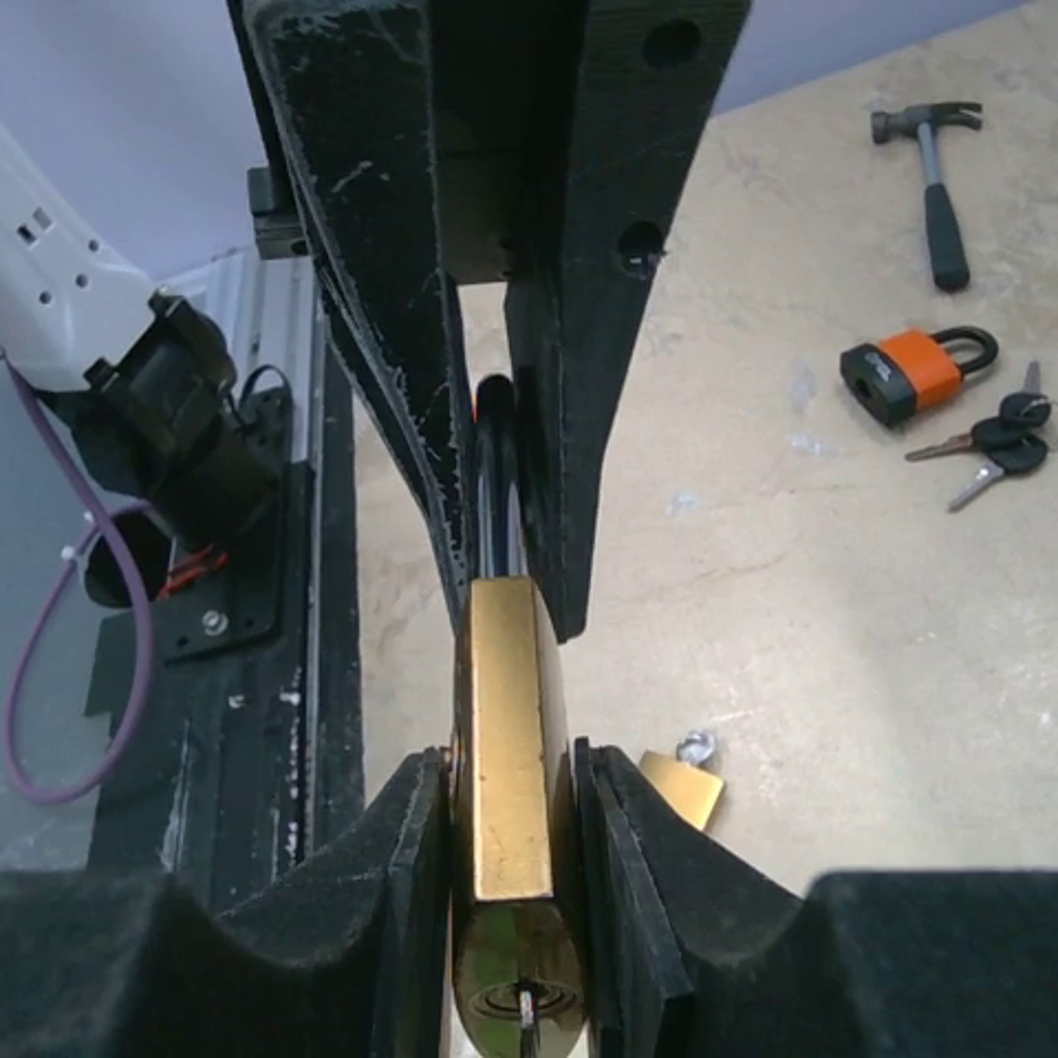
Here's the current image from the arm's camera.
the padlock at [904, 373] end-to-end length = 7.4 centimeters
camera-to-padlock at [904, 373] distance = 46.7 centimeters
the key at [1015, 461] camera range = 43.9 centimeters
